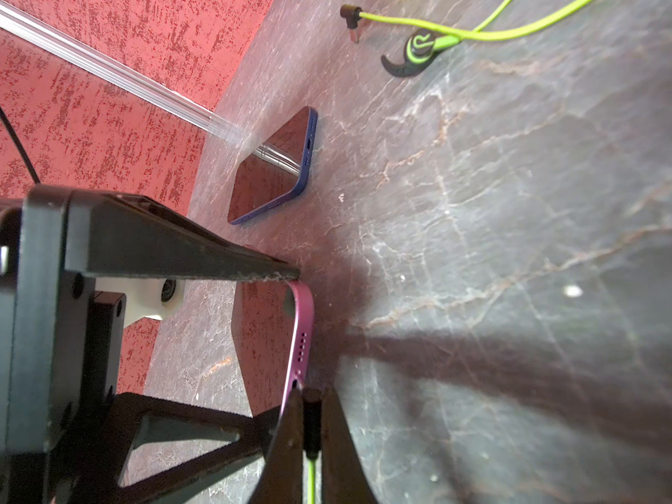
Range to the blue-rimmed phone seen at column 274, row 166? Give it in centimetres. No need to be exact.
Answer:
24 cm.
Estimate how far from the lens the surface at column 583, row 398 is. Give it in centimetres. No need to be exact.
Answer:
8 cm.
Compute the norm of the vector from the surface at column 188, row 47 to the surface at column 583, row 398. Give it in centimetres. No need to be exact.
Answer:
74 cm.
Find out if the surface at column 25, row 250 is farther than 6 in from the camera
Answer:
Nope.
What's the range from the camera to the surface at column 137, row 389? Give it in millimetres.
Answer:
531 mm.
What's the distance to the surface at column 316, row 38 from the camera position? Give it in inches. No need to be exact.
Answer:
10 in.
